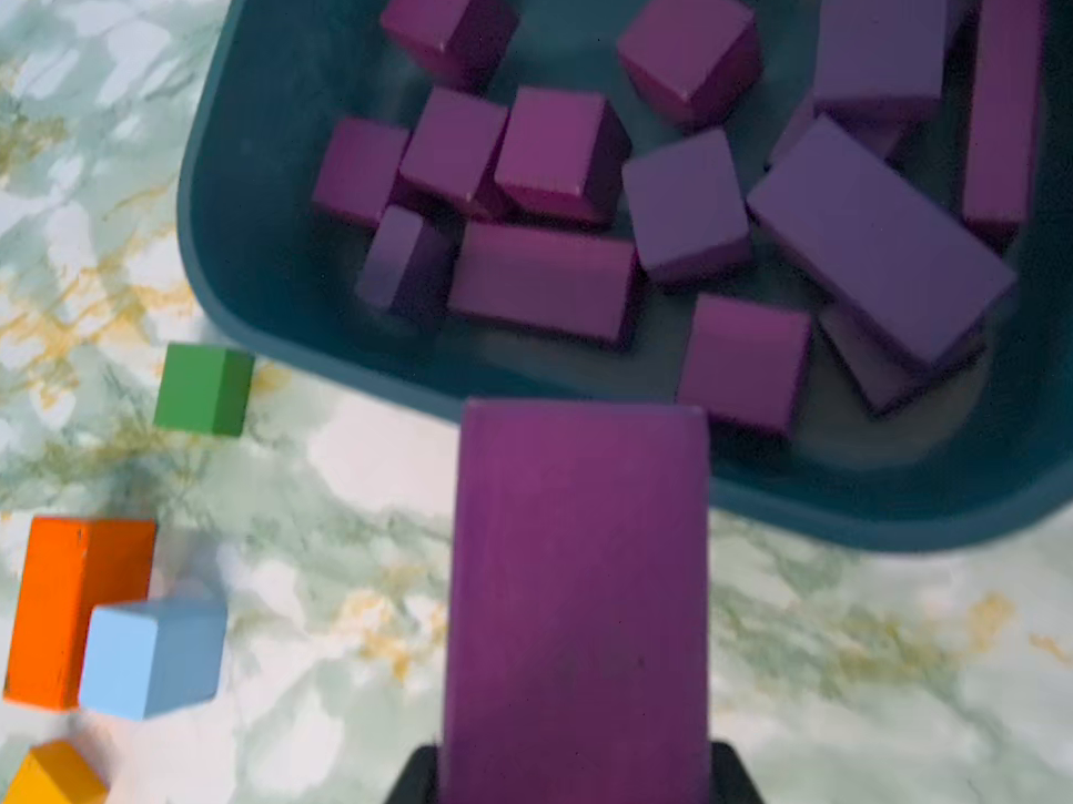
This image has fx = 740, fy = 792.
Tell me the actual length of the purple brick at [886, 251].
a) 21 centimeters
b) 6 centimeters
c) 40 centimeters
d) 11 centimeters
b

